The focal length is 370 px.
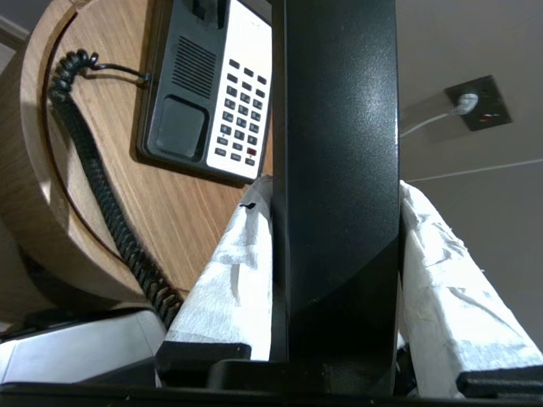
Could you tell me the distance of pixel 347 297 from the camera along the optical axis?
4.41 inches

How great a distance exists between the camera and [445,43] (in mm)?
645

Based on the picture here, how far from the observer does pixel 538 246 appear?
78.6cm

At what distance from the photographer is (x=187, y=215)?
39.6 centimetres

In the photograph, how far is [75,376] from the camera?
0.603 m

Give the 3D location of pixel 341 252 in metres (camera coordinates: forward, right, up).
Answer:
(0.112, 0.022, -0.015)

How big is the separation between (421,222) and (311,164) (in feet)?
0.122

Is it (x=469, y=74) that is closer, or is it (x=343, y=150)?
(x=343, y=150)

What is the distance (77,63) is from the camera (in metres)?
0.329

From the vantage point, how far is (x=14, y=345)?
558 mm

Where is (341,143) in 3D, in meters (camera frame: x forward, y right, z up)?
(0.112, 0.022, 0.018)

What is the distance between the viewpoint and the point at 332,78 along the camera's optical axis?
112mm

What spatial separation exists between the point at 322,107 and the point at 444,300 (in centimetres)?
6.4

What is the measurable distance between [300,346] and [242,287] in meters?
0.036

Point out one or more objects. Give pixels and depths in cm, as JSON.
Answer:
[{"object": "black phone handset", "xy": [337, 141], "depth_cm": 11.2}]

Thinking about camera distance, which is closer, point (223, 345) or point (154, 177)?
point (223, 345)

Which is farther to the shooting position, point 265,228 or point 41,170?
point 41,170

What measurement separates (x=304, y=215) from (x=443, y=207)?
3.212 feet
